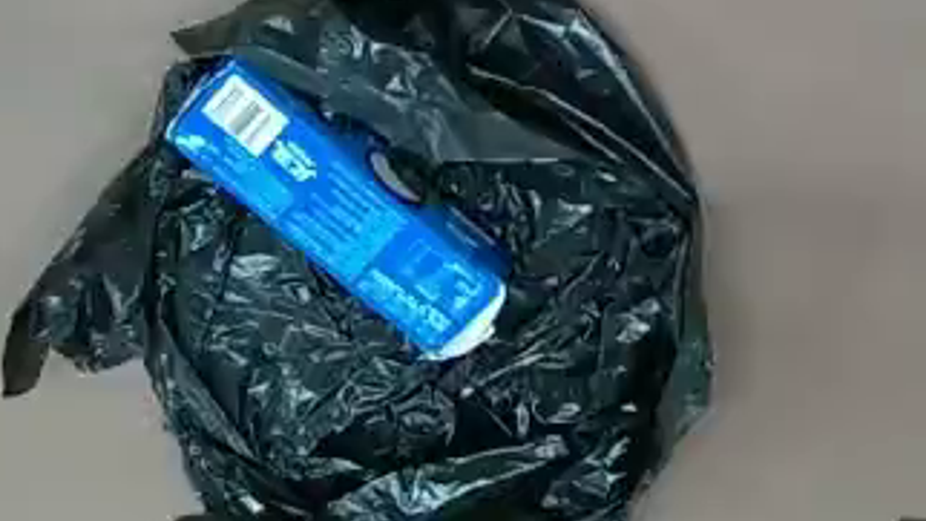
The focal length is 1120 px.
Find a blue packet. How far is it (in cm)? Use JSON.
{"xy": [418, 266], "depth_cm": 56.4}
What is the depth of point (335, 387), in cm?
63.9
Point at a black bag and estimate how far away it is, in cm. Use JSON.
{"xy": [458, 490], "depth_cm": 63.3}
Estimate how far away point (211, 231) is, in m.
0.61
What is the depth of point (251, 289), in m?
0.62
